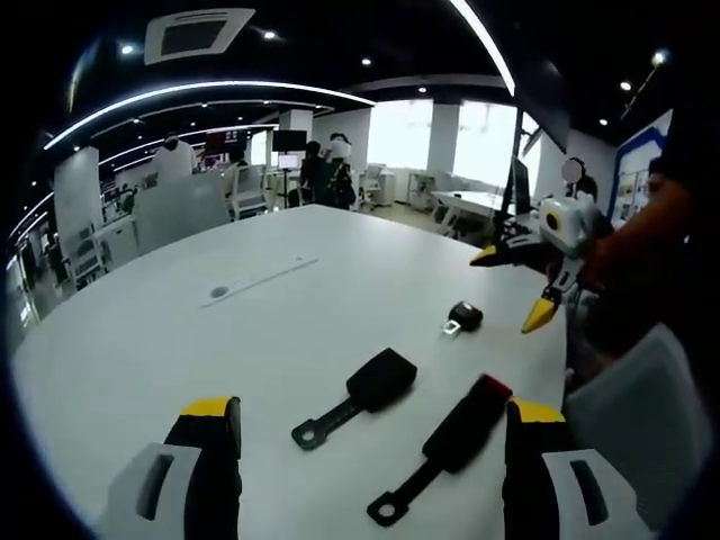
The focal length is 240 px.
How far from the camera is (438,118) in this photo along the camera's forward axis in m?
3.708

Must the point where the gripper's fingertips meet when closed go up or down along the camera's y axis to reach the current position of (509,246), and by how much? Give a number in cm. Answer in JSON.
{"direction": "up", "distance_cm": 11.5}

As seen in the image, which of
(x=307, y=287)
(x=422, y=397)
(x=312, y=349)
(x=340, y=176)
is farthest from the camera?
(x=340, y=176)

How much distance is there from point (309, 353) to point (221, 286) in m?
0.283

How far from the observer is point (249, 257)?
0.561 metres

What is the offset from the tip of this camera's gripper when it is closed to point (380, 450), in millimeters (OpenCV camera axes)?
(6, 106, 83)

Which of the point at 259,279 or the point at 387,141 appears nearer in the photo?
the point at 259,279

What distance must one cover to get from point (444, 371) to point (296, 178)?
3.408 meters

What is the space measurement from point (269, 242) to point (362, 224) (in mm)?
336

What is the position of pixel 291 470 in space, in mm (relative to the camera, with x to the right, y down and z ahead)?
(-77, 178, 170)

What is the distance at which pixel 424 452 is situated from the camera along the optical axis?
0.186m

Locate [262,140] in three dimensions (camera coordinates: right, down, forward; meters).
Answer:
(-2.945, -3.967, 5.076)

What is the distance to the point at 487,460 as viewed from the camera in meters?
0.180

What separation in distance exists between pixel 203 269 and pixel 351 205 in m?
2.514

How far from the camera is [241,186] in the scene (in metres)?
2.086

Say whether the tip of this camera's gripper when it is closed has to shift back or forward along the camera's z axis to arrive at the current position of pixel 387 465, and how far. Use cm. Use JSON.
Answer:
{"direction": "forward", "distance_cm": 6.9}

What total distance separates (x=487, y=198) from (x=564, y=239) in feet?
7.503

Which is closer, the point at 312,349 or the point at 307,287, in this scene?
the point at 312,349

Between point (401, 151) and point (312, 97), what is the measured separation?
2.671 meters

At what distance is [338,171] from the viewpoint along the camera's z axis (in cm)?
249.8

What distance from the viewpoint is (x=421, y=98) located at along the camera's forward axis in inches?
145.96

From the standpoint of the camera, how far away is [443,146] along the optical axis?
12.793 feet

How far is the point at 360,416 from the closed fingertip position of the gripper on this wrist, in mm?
145

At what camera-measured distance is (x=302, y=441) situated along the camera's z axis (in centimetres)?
19.7

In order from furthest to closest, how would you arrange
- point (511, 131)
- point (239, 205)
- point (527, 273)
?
1. point (511, 131)
2. point (239, 205)
3. point (527, 273)

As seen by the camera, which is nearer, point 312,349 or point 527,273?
point 312,349

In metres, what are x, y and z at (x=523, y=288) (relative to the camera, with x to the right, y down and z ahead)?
(0.373, 0.005, 0.500)
